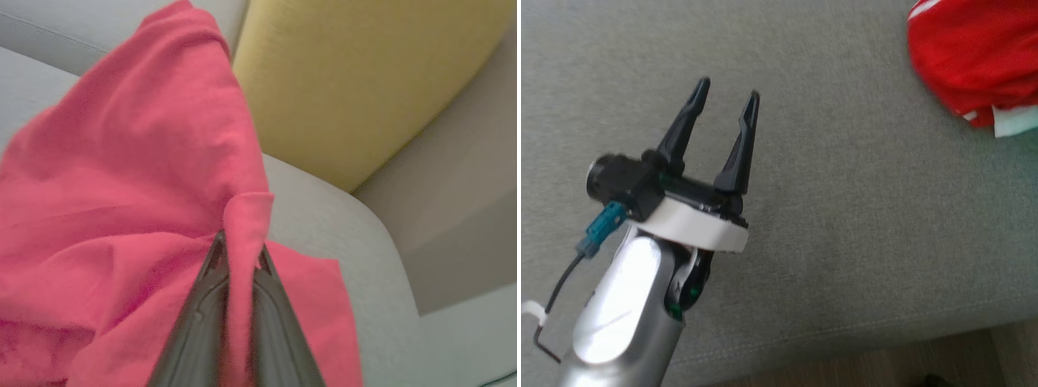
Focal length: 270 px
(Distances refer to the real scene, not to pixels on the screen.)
Input: Point [489, 135] from point [329, 236], distance? Tell me briefly.
Output: Just about 27.1 centimetres.
Input: How far into the scene is point [449, 277], counting from the camera? Tell me briefly.
Output: 40.1 centimetres, roughly.
Input: What distance is point [326, 166] from the camera at? Tell me briefly.
Output: About 48.6 centimetres from the camera.
Input: Estimate the camera's range to point [449, 147]. Tell me briefly.
Output: Around 44.1 centimetres.
Input: Answer this for the image: point [282, 121] closer to the camera than point [329, 236]? Yes or no?
Output: No.
Input: Give me the direct distance from point [282, 121] to point [430, 279]. Tell me briefly.
Output: Around 33.0 centimetres.
Input: Could you tell me how far apart point [326, 166] and point [449, 147] really are? Tell me briefly.
Output: ~18.4 centimetres
Input: How far from the camera would you say point [489, 135] is? Tell me briefly.
Output: Maybe 39.4 centimetres.
